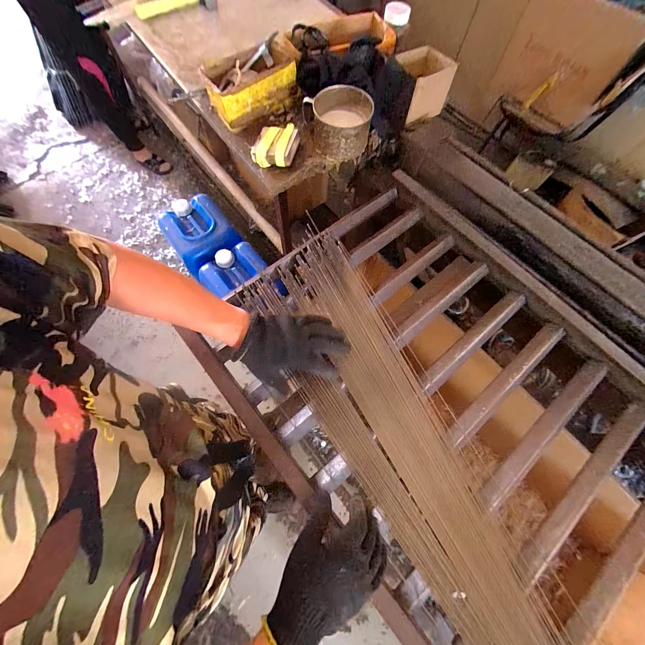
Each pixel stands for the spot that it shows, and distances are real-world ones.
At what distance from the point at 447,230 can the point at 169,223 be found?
99.9cm

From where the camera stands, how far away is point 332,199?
129.1cm

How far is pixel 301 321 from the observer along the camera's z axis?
450 mm

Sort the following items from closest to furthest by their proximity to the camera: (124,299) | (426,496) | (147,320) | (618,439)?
(124,299)
(426,496)
(618,439)
(147,320)

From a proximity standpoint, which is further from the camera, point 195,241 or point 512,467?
point 195,241

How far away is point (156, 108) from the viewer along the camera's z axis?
1.493 m

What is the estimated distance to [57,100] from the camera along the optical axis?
1.545 metres

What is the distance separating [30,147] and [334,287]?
2.311 meters

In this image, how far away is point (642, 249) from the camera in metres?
1.505

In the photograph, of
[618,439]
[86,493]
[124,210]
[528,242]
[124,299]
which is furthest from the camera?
[124,210]

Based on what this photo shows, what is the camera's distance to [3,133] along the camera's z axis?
1612 millimetres

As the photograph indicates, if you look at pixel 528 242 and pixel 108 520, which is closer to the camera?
pixel 108 520

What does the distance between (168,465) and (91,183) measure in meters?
2.005

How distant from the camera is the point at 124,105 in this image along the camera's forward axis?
176.3 centimetres

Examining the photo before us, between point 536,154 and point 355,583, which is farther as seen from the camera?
point 536,154

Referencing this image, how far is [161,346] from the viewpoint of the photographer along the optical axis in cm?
129.7

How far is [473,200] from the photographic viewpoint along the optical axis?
2.082ft

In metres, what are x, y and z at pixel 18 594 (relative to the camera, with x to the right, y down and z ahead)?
(-0.164, 0.147, 0.148)

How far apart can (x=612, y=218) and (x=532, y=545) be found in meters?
1.870

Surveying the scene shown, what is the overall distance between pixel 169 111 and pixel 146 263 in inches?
58.78

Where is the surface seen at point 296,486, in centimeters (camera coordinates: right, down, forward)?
(-4.2, 26.9, 45.0)

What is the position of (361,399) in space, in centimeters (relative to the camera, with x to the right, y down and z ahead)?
(7.2, 14.2, 50.3)

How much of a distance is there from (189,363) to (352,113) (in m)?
1.196
